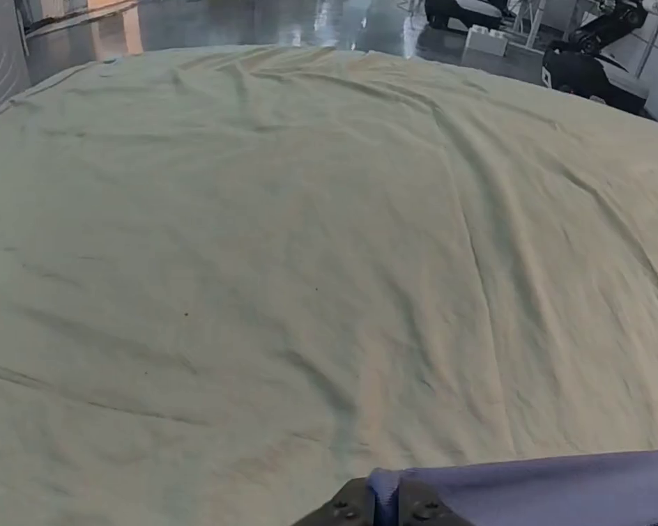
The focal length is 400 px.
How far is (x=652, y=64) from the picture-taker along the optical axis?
2192 mm

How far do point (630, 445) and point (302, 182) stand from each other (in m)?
0.346

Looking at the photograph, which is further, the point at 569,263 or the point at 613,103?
the point at 613,103

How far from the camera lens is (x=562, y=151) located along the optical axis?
0.477 meters

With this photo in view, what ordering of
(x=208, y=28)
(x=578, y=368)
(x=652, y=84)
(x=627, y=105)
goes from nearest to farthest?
(x=578, y=368)
(x=627, y=105)
(x=652, y=84)
(x=208, y=28)

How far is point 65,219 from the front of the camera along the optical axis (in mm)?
337

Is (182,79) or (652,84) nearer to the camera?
(182,79)

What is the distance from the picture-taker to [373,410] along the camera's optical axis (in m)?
0.211

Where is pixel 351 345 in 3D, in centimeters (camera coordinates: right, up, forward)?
(1.4, -5.2, 24.3)

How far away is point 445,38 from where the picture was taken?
3015 millimetres

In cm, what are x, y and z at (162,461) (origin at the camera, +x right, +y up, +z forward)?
(-9.5, -10.4, 18.7)

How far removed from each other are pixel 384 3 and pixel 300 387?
5004mm

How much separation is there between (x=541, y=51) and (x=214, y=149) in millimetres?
3644

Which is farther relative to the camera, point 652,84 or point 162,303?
point 652,84

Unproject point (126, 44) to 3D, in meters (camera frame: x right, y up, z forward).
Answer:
(-1.872, 1.992, 2.994)

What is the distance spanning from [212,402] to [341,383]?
0.251ft

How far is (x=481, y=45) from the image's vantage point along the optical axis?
2.769 m

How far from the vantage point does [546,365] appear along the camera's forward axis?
0.232 metres

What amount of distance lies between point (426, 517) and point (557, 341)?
0.222 metres

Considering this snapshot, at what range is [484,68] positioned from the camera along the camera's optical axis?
2.434 metres

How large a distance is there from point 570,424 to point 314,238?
23.1 cm

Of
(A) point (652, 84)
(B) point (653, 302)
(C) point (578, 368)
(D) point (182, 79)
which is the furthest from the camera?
(A) point (652, 84)

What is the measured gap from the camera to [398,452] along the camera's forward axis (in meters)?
0.193
